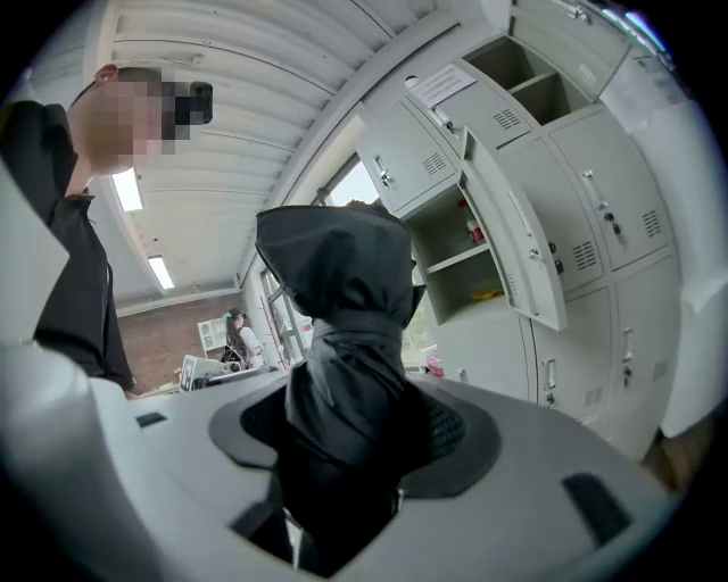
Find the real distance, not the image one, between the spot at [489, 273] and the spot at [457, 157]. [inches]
21.9
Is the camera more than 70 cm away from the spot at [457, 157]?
Nope
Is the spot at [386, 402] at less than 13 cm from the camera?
Yep
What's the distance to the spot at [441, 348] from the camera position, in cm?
58.2
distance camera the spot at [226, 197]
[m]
1.658
